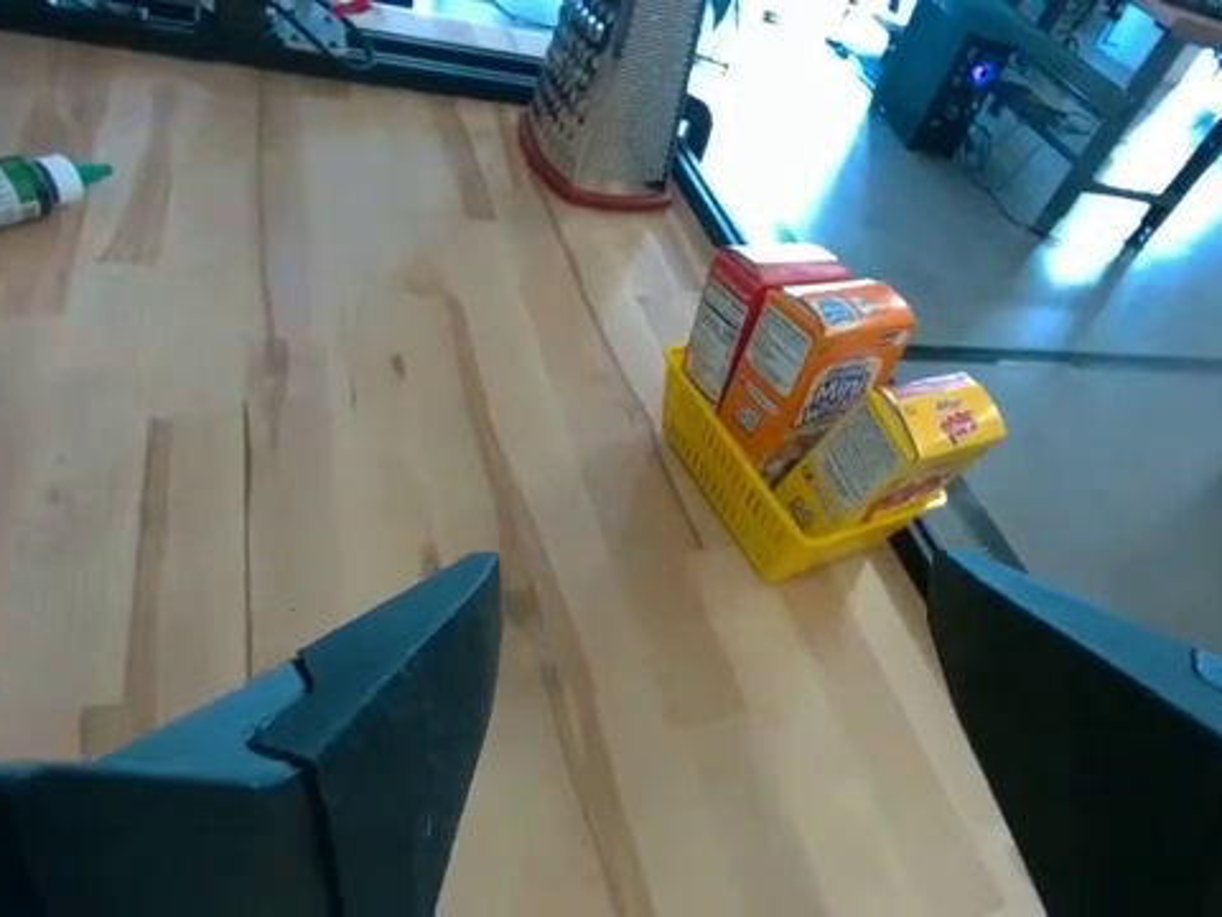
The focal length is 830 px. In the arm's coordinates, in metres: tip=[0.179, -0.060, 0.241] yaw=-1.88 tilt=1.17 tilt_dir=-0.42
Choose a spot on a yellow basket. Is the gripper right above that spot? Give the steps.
Yellow basket: at (782, 551)
Spot straight below the gripper: below the picture
Offset right in the picture ≈ 0.117 m
Offset up in the picture ≈ 0.213 m
Picture right, in the arm's axes = (cos(yaw), sin(yaw)) = (cos(-1.88), sin(-1.88)) = (-0.304, -0.953)
Picture up, in the arm's axes = (-sin(yaw), cos(yaw)) = (0.953, -0.304)
Move = offset right × picture right + offset up × picture up = 0.117 × (-0.304, -0.953) + 0.213 × (0.953, -0.304) = (0.167, -0.176) m
New position = tip + move = (0.179, -0.060) + (0.167, -0.176) = (0.346, -0.236) m
Length of the move = √(0.167² + (-0.176)²) = 0.243 m
Lined up (within 0.02 m)? 0.243 ≥ 0.02, so no
